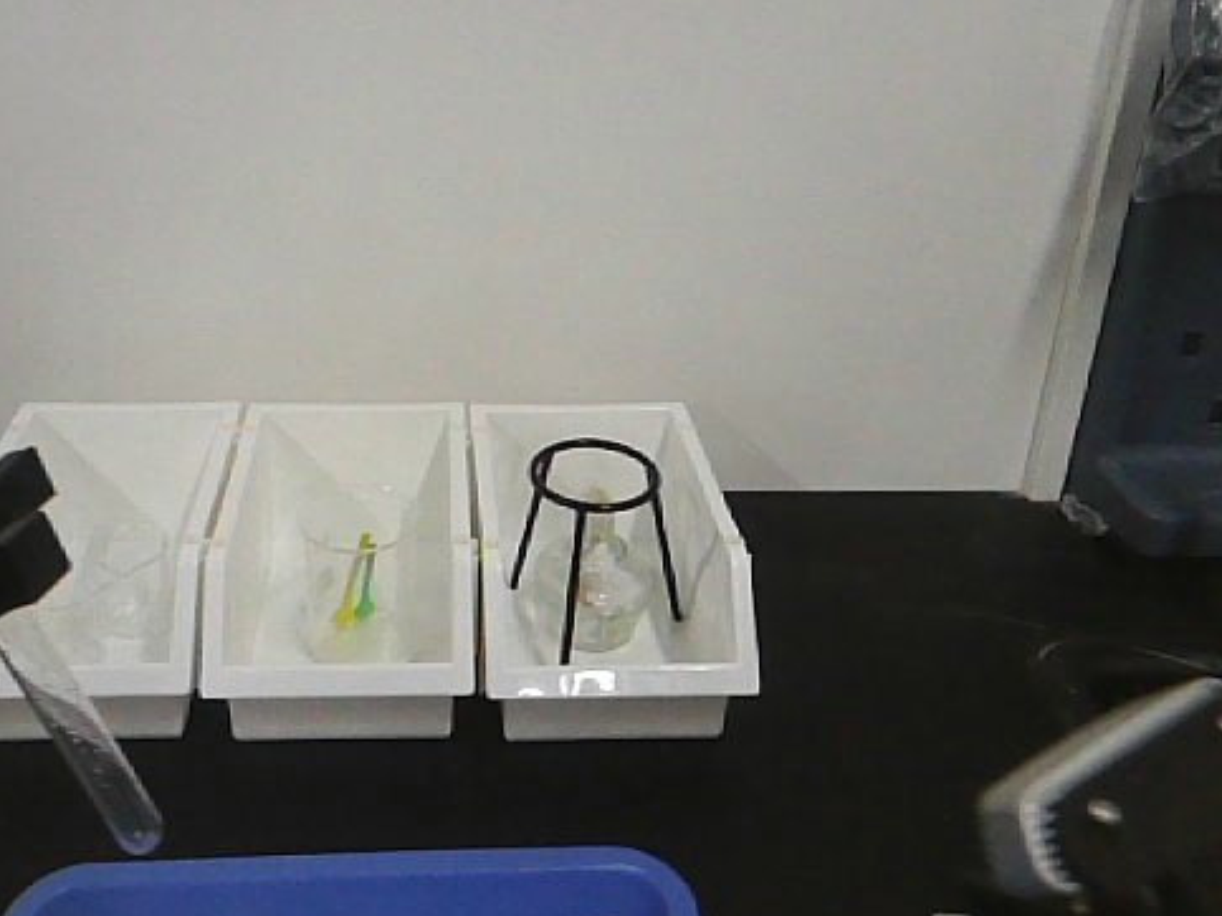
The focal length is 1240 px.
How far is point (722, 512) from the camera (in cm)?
76.3
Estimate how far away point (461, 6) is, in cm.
83.3
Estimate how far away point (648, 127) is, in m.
0.871
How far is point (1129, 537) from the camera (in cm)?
89.1
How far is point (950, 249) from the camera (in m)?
0.916
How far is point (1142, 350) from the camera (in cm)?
91.0
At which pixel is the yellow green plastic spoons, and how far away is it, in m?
(357, 603), 0.822 m
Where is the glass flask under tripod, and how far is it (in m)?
(590, 593), 0.814 m
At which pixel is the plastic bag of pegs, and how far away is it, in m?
(1203, 140), 0.781 m
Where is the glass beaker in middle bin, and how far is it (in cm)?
(335, 535), 90.5 cm
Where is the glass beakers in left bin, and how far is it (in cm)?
(127, 545), 90.3 cm
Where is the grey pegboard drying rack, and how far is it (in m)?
(1167, 446), 0.944 m
